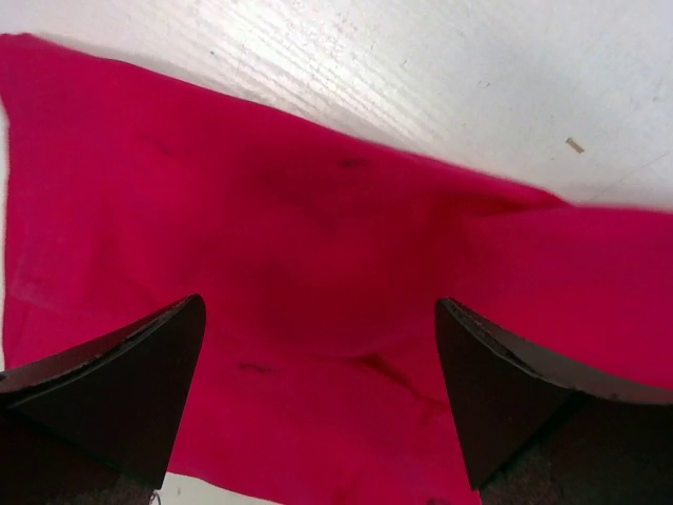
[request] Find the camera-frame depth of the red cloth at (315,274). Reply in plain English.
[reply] The red cloth at (315,274) sits about 20.0 cm away.
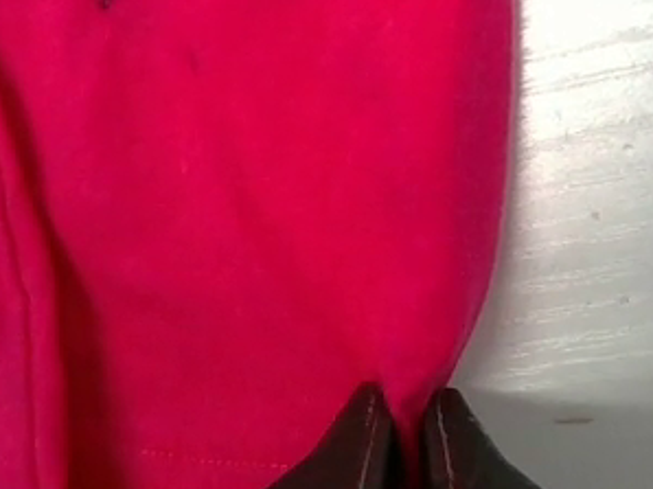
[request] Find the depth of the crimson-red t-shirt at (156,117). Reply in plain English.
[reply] The crimson-red t-shirt at (156,117) sits about 15.7 cm away.
